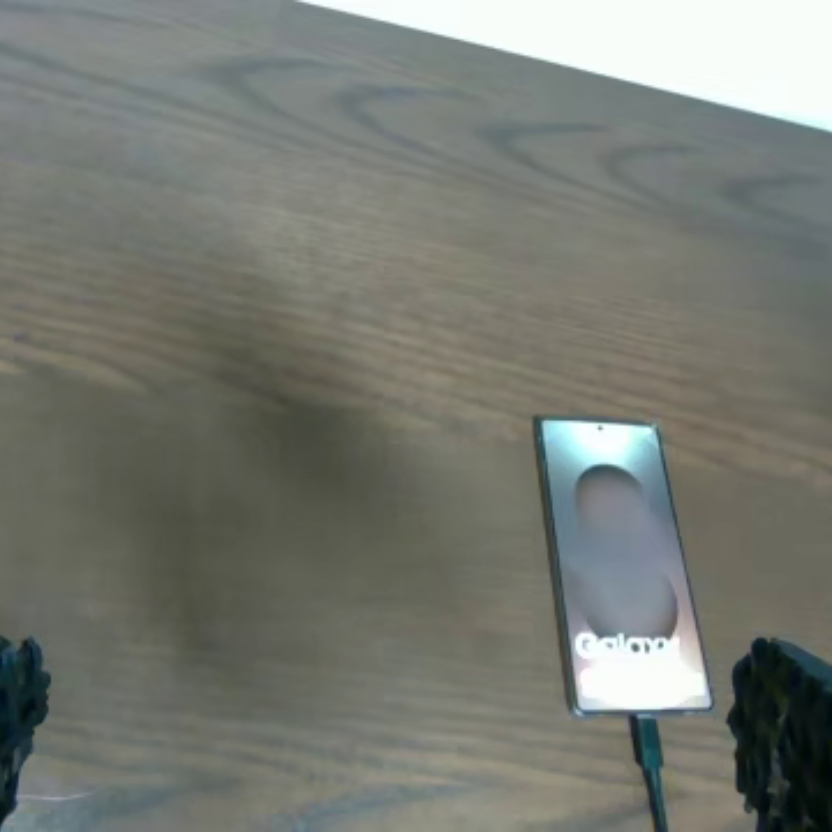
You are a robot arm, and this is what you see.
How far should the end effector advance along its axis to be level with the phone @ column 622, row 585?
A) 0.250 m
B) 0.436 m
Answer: A
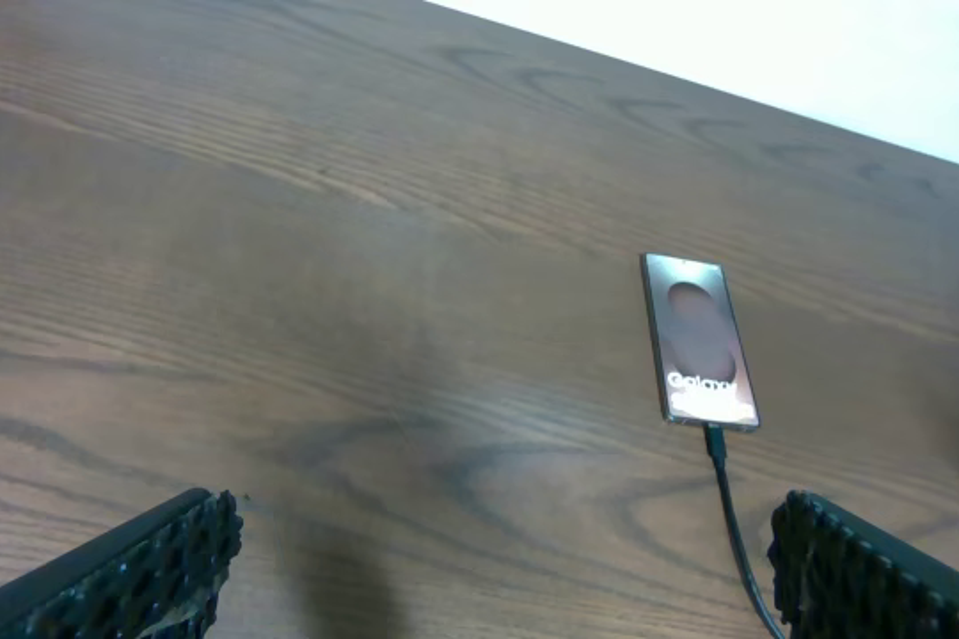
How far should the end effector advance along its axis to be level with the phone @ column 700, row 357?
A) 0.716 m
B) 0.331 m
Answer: B
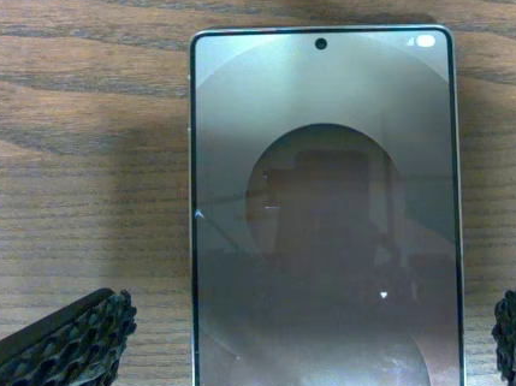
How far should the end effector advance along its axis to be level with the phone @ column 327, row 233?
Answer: 0.022 m
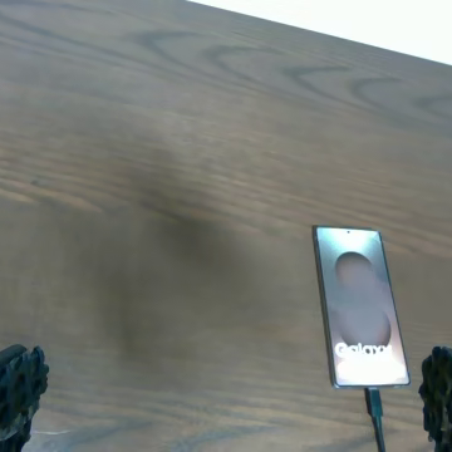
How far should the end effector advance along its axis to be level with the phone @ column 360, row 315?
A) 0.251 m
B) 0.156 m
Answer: A
